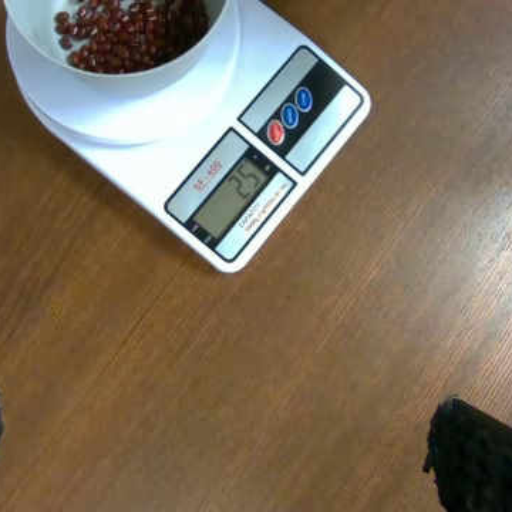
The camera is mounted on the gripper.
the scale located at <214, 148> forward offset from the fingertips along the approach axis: 22.0 centimeters.
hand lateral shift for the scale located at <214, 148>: 0.5 centimeters to the left.
